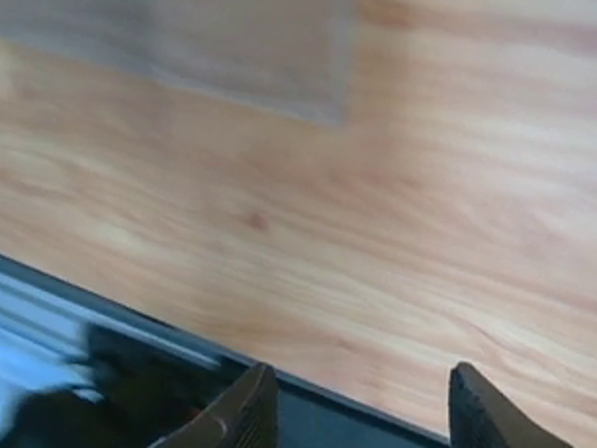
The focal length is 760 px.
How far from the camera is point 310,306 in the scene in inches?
20.78

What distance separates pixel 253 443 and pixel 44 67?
549 mm

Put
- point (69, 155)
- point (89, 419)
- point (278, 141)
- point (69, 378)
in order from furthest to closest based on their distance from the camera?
point (69, 378), point (69, 155), point (89, 419), point (278, 141)

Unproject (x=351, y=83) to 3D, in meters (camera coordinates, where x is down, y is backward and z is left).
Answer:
(-0.081, -0.445, -0.031)

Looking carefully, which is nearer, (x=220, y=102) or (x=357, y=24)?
(x=357, y=24)

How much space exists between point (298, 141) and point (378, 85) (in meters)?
0.072

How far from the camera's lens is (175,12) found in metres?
0.491

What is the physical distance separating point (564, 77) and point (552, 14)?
0.031m

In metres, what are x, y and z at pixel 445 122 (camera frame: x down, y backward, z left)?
(-0.056, -0.418, -0.081)

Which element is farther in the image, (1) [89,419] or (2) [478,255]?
(1) [89,419]

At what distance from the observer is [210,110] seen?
51.9 cm

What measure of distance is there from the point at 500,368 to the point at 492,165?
0.129 metres

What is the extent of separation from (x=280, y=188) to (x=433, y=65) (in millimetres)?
142

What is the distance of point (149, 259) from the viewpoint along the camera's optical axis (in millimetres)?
613

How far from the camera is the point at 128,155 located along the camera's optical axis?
58.4 centimetres

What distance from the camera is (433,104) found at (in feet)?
1.374

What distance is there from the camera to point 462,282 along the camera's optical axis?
447 millimetres

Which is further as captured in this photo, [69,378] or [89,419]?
[69,378]

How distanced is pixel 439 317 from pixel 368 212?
0.259 ft

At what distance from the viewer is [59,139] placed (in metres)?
0.626

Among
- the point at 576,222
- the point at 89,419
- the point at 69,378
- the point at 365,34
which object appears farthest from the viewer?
the point at 69,378

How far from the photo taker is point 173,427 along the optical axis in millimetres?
600

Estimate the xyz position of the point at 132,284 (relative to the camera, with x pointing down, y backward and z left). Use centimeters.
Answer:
(5.1, -63.9, 13.6)
